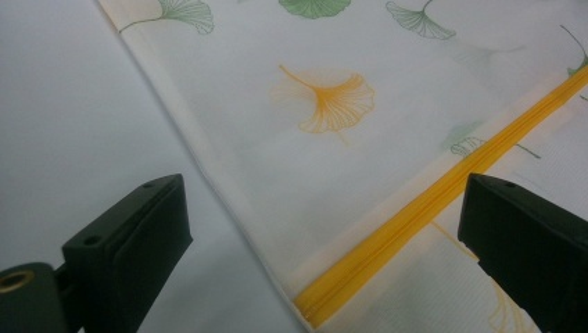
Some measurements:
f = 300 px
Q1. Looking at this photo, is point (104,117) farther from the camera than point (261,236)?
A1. Yes.

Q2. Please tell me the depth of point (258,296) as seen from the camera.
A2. It's roughly 4.8 inches from the lens.

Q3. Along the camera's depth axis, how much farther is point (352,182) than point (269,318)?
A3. By about 1.3 inches.

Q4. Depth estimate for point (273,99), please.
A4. Approximately 6.8 inches.

